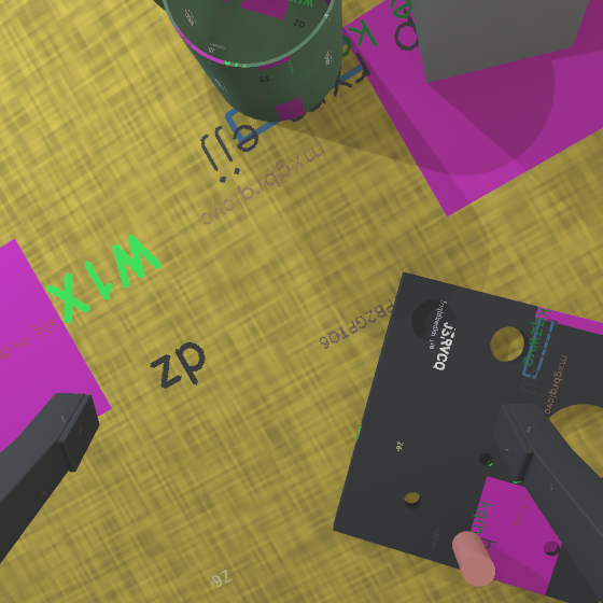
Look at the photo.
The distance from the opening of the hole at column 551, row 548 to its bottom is 0.4 centimetres.
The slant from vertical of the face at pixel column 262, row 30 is 90°.
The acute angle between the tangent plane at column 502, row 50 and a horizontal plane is 61°.
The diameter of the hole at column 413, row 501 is 1.1 centimetres.
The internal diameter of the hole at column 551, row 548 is 0.9 centimetres.
